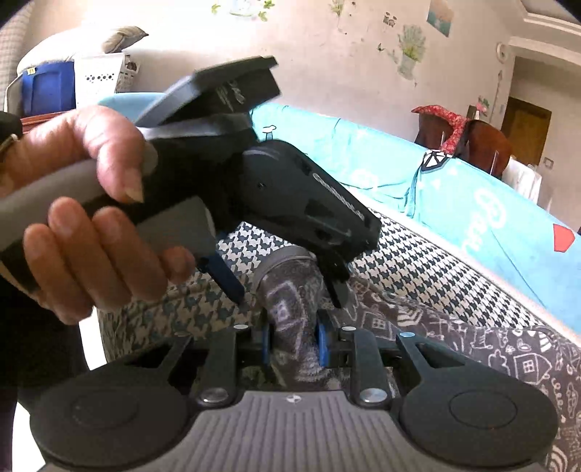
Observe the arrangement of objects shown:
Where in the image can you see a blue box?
[47,86]

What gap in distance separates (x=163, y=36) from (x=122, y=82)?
1.392 feet

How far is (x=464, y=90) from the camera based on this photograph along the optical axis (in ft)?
5.777

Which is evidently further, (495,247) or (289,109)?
(289,109)

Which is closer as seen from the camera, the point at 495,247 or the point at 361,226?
the point at 361,226

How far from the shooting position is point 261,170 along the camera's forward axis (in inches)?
5.16

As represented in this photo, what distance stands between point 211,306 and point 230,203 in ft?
0.387

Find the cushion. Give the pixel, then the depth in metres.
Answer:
(417, 261), 0.385 metres

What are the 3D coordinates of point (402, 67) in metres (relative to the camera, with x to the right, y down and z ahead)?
(0.774, -1.301, 1.465)

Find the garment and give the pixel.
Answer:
(290, 283)

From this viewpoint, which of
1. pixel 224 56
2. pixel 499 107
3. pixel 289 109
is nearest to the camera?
pixel 289 109

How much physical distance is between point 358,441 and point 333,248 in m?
0.111

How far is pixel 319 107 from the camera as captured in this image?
1.428m

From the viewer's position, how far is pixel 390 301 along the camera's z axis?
261 mm

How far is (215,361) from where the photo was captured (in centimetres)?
7.0

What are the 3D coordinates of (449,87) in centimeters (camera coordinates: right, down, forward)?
(132.5, -139.2, 168.8)

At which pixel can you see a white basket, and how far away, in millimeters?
(105, 73), 653 millimeters

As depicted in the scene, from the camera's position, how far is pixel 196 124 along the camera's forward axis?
11.7 centimetres

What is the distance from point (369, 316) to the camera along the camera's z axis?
233 millimetres

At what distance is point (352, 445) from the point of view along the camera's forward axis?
0.041 metres

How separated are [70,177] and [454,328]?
0.316m

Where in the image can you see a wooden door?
(526, 127)
